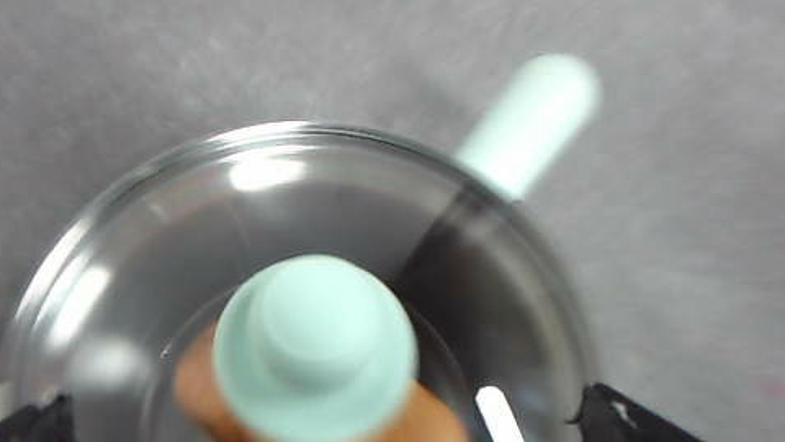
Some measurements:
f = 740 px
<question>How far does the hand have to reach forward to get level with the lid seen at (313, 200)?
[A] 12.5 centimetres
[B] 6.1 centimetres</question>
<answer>[A]</answer>
